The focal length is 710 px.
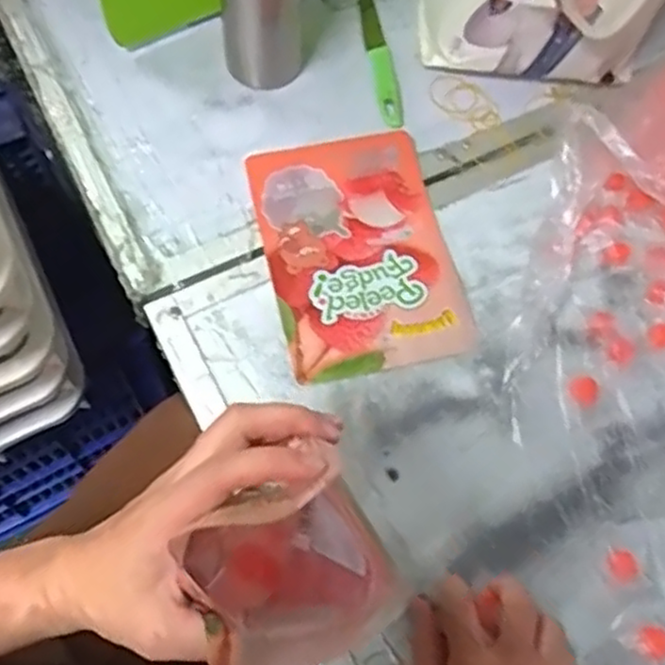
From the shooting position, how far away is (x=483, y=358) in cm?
58.1

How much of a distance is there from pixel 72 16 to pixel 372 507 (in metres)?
0.555

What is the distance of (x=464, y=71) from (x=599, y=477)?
40.5 centimetres

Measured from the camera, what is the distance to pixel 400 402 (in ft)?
1.849

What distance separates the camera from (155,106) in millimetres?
679

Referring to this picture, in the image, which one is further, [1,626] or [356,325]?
[356,325]

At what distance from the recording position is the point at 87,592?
0.343m

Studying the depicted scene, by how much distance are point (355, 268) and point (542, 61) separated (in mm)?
274

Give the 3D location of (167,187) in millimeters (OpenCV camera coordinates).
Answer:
(-149, -131, 640)

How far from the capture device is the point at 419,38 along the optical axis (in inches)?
28.22

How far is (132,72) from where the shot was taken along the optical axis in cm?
69.7

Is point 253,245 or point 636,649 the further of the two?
point 253,245

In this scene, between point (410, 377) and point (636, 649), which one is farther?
point (410, 377)

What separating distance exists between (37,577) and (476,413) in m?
0.340

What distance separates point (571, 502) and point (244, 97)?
0.472 m

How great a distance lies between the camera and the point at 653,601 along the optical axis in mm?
504

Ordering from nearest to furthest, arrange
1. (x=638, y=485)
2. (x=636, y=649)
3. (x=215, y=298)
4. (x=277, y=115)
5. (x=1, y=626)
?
(x=1, y=626) < (x=636, y=649) < (x=638, y=485) < (x=215, y=298) < (x=277, y=115)

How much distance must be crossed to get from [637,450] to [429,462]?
162mm

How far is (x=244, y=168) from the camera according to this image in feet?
2.118

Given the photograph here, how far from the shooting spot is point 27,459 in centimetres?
93.5

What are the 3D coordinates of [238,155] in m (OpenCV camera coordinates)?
(-0.086, -0.163, 0.653)

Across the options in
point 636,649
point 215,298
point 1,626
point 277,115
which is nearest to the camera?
point 1,626

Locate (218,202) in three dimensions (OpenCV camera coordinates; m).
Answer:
(-0.102, -0.116, 0.634)
